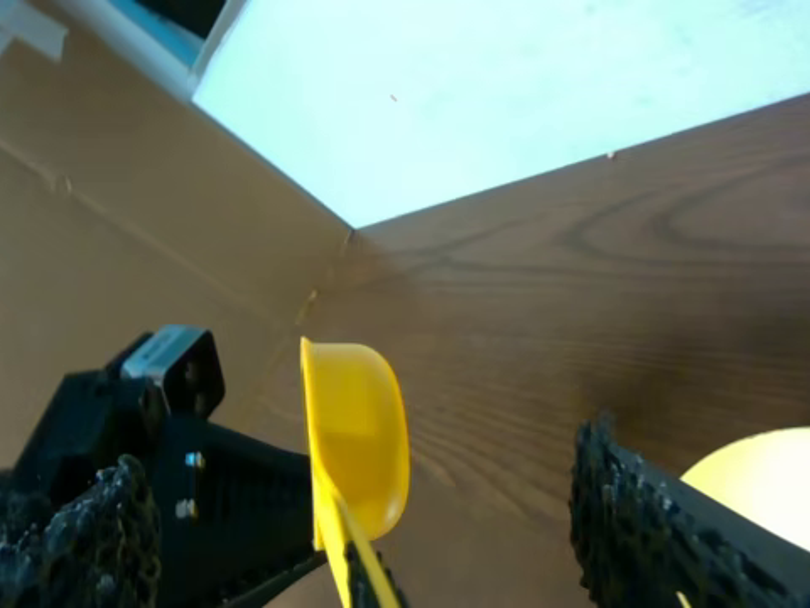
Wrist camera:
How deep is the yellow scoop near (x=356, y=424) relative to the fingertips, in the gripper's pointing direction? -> 50 mm
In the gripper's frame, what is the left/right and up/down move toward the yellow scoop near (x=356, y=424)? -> 4 mm to the right; 22 mm down
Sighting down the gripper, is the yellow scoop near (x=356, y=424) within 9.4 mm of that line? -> No
